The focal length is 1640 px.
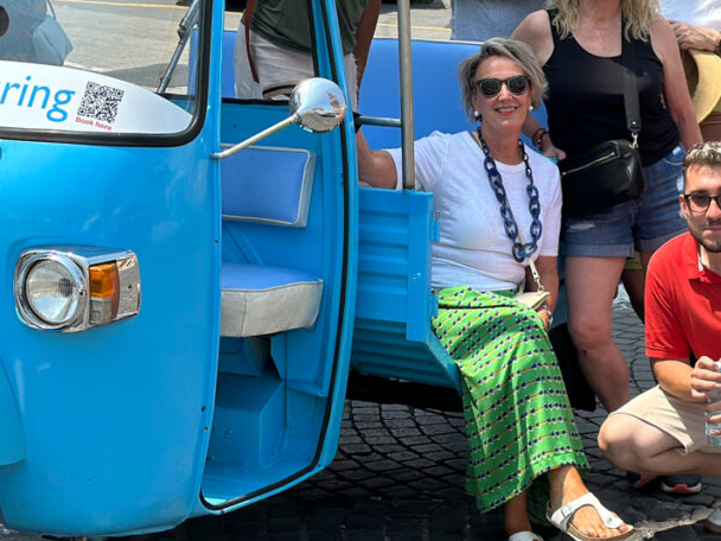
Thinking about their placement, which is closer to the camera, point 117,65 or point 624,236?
point 117,65

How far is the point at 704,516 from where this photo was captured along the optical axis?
5.16m

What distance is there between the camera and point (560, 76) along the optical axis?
5.32 meters

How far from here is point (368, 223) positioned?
465cm

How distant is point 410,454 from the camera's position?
18.9ft

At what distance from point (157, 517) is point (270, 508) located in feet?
3.73

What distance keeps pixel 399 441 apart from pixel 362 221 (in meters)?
1.46

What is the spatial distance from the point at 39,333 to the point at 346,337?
103cm

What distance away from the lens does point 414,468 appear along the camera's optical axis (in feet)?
18.4

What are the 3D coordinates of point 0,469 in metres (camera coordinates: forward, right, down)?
(3.98, -0.87, 0.48)

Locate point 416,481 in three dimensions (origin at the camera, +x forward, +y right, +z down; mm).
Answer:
(5487, 186, 696)

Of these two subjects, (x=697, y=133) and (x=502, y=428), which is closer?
(x=502, y=428)

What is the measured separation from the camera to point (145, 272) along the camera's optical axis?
3912 millimetres

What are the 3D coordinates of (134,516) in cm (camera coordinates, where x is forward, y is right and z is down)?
(405, -55, 60)

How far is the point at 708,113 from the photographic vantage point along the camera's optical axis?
572cm

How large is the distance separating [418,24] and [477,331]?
10727mm

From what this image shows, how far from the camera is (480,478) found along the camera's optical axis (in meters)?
4.67

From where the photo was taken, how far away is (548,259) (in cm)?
509

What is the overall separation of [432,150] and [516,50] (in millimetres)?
404

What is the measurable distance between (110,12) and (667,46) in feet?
6.64

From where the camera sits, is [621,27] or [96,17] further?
[621,27]
